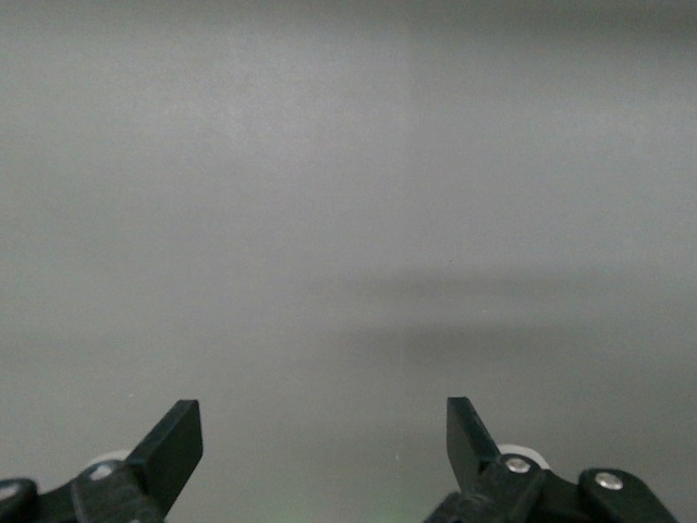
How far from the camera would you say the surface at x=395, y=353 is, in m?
0.575
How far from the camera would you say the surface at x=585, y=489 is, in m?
0.097
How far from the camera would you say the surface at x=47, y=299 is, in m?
0.559
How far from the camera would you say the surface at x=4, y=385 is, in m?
0.584
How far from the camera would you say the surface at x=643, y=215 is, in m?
0.537
